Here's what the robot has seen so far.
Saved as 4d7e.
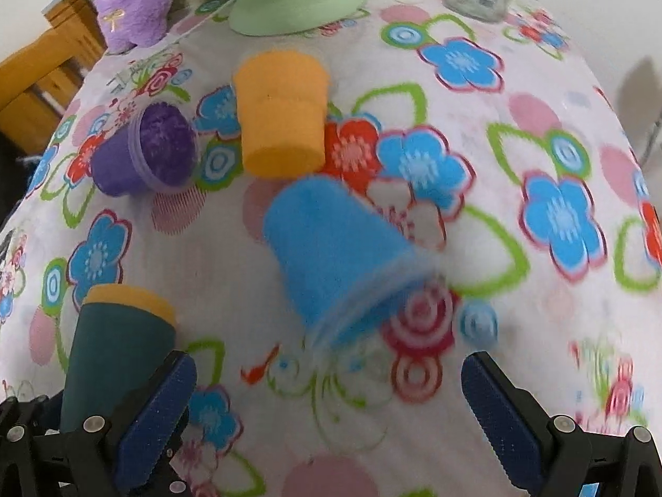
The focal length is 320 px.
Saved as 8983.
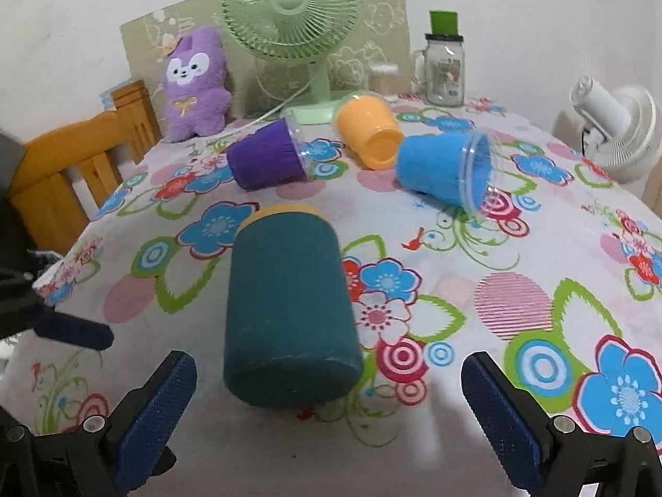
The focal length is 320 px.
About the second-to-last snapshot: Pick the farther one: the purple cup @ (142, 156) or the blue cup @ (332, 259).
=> The purple cup.
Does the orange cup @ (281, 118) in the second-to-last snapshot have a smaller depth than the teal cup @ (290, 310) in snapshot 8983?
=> No.
